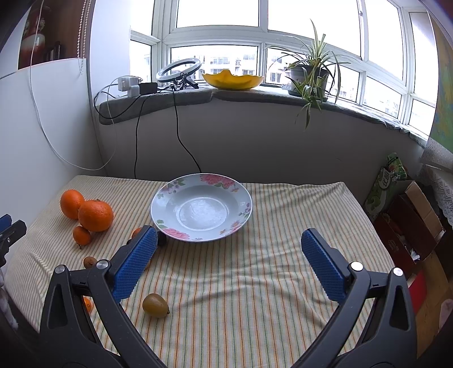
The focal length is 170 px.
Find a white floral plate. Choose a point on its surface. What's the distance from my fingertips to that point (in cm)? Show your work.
Where the fingertips would meet: at (229, 226), depth: about 12.9 cm
White floral plate: at (197, 207), depth: about 32.2 cm
Forward = object depth - fingertip depth = 32.2 - 12.9 = 19.3 cm
Right of the fingertips: about -5.9 cm
Down from the fingertips: about 1.8 cm
Straight-line distance = sqrt(forward^2 + right^2 + down^2) = sqrt(19.3^2 + (-5.9)^2 + 1.8^2) = 20.3 cm
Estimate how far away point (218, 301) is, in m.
0.178
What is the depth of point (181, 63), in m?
0.806
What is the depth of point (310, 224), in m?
0.290
